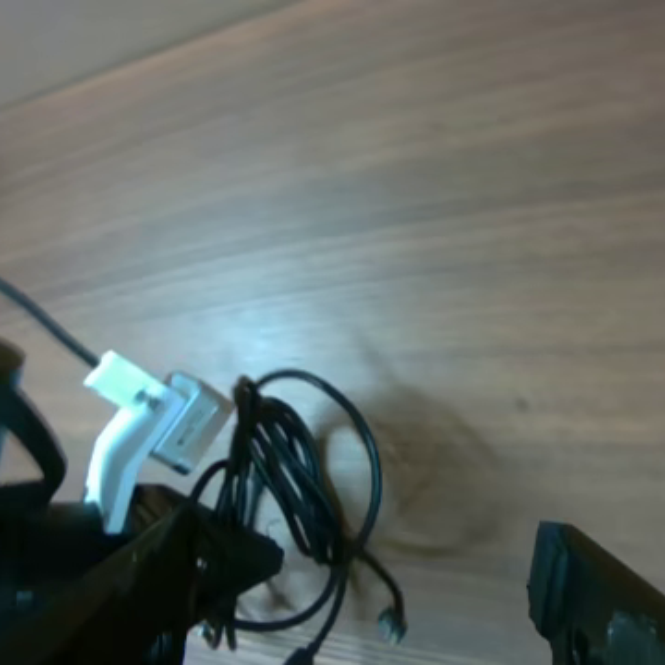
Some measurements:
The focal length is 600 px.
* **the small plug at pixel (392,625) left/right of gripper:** right
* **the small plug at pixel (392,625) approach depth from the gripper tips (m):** 0.19
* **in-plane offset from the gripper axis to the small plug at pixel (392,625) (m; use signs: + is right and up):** 0.01, -0.25
